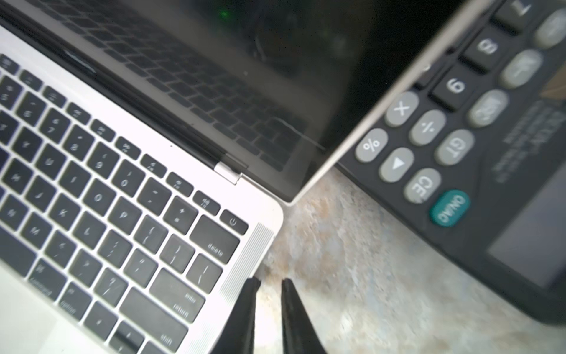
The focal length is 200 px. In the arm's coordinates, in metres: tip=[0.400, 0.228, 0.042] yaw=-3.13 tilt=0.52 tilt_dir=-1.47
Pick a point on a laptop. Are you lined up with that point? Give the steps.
Laptop: pixel (253, 245)
Going straight down, the gripper lands at: (274, 267)
Offset right in the image ≈ -0.013 m
Offset up in the image ≈ 0.013 m
Image right, in the arm's axes = (cos(yaw), sin(yaw)) = (cos(-3.13), sin(-3.13)) = (-1.000, -0.012)
Image up, in the arm's axes = (-sin(yaw), cos(yaw)) = (0.012, -1.000)
Move = offset right · image right + offset up · image up = -0.013 · (-1.000, -0.012) + 0.013 · (0.012, -1.000) = (0.013, -0.013) m
Target = tip + move = (0.400, 0.228) + (0.013, -0.013) = (0.413, 0.215) m
Distance to move = √(0.013² + (-0.013)²) = 0.018 m
Lined up (within 0.02 m)? 0.018 < 0.02, so yes
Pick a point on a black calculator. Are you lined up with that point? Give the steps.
Black calculator: pixel (490, 153)
Going straight down, the gripper lands at: (274, 267)
Offset right in the image ≈ 0.098 m
Offset up in the image ≈ 0.061 m
Image right, in the arm's axes = (cos(yaw), sin(yaw)) = (cos(-3.13), sin(-3.13)) = (-1.000, -0.012)
Image up, in the arm's axes = (-sin(yaw), cos(yaw)) = (0.012, -1.000)
Move = offset right · image right + offset up · image up = 0.098 · (-1.000, -0.012) + 0.061 · (0.012, -1.000) = (-0.097, -0.062) m
Target = tip + move = (0.400, 0.228) + (-0.097, -0.062) = (0.303, 0.166) m
Distance to move = √((-0.097)² + (-0.062)²) = 0.115 m
Lined up (within 0.02 m)? 0.115 ≥ 0.02, so no
